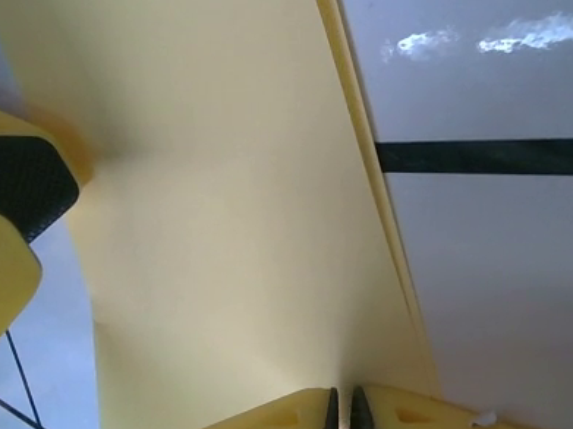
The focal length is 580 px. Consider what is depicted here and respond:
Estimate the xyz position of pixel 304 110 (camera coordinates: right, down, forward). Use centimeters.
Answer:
(0.3, -1.4, 8.0)

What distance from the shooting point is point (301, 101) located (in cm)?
8.0

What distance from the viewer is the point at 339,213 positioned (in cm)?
8.3

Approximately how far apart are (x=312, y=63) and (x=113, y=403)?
12.2cm

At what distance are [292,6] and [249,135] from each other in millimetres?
21

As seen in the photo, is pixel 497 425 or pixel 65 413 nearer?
pixel 497 425

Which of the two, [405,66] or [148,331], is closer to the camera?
[405,66]

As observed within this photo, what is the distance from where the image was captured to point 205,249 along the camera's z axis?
10.8 centimetres

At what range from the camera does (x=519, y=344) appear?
6.9cm

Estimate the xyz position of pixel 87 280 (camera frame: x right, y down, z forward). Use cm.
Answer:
(-4.9, 1.6, 14.8)

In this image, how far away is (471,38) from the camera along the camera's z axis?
0.200 ft

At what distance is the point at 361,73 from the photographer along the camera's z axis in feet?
0.237

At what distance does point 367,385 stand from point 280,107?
44 millimetres

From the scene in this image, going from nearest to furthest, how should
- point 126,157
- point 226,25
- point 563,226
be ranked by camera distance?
point 563,226 < point 226,25 < point 126,157

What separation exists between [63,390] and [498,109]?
0.556 ft

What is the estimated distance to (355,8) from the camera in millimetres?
70

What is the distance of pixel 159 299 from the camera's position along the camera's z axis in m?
0.126

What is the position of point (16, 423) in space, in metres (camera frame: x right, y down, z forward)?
(-0.105, 0.082, 0.237)

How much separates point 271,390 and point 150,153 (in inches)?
1.95

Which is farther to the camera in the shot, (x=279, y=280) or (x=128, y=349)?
(x=128, y=349)

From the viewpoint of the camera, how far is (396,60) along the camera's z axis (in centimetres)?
6.8

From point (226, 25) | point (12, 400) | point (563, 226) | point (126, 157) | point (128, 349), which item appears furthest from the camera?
point (12, 400)
